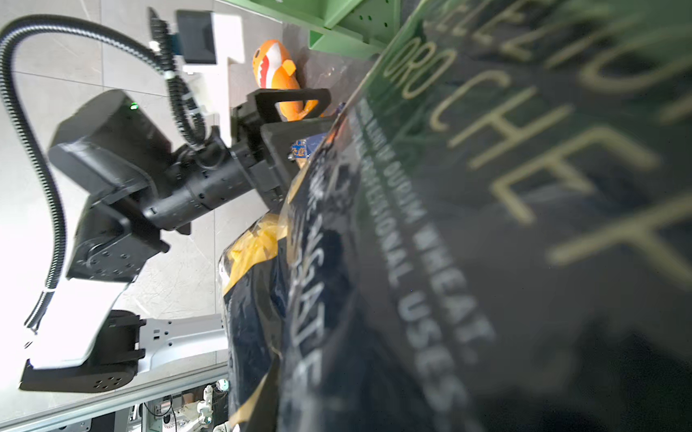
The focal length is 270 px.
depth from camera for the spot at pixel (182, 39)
Its depth is about 17.8 cm.

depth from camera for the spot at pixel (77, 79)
Its depth is about 56.2 cm.

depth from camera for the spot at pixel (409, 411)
Its depth is about 5.5 cm.

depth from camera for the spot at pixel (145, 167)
Its depth is about 19.6 cm.

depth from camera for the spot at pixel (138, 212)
Its depth is about 22.0 cm.

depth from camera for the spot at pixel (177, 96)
Its depth is about 18.6 cm.

